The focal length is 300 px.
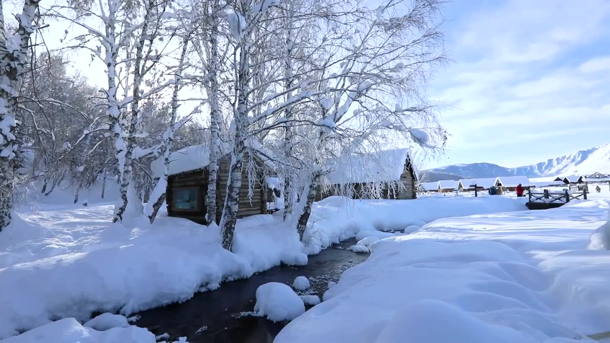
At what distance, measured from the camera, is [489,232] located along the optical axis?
27.9ft

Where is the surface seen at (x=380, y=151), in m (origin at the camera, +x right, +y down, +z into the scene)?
(2.13, -0.57, 8.55)

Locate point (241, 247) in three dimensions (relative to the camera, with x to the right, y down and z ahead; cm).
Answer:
(-200, 240, 948)

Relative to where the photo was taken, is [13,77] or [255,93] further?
[255,93]

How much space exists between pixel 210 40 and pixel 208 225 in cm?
620

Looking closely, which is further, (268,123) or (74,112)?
(74,112)

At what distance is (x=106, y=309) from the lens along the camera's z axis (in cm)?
591

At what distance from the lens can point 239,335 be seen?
5.22m

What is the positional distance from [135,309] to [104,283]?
2.67 ft

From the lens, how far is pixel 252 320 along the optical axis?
19.0 ft

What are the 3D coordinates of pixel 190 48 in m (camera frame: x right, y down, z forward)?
(-3.98, -4.26, 10.47)

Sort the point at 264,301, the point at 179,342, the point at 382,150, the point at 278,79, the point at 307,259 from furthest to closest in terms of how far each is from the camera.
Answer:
the point at 307,259 > the point at 382,150 > the point at 278,79 > the point at 264,301 > the point at 179,342

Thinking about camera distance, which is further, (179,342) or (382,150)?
(382,150)

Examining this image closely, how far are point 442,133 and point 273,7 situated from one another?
608 cm

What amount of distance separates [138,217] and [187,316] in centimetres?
615

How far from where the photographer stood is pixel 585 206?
14266mm

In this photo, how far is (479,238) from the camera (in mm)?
7551

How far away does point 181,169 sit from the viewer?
13.3 m

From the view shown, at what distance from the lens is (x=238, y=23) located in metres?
6.69

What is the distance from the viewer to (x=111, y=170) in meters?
28.1

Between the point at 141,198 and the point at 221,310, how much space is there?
28.7 meters

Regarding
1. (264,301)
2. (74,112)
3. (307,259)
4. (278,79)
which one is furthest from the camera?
(74,112)

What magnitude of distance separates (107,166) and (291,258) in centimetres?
2355
